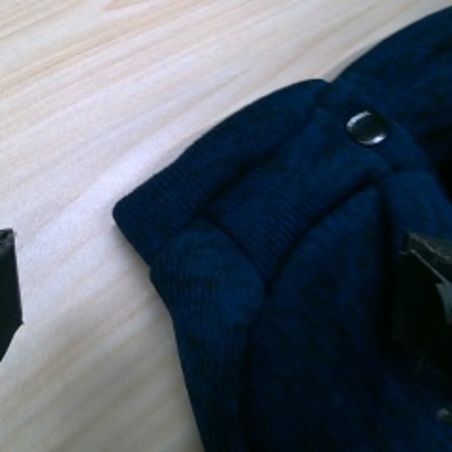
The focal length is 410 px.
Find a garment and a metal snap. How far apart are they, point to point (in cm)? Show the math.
Garment: pixel (294, 245), depth ≈ 10.9 cm
Metal snap: pixel (368, 125), depth ≈ 12.9 cm
Offset across the image ≈ 4.7 cm
Depth offset = 12.9 - 10.9 = 2.0 cm
Total distance = sqrt(offset across the image^2 + depth offset^2) = sqrt(4.7^2 + 2.0^2) = 5.1 cm
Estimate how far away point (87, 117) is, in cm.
15.0
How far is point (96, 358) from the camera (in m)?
0.123
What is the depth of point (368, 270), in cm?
10.5
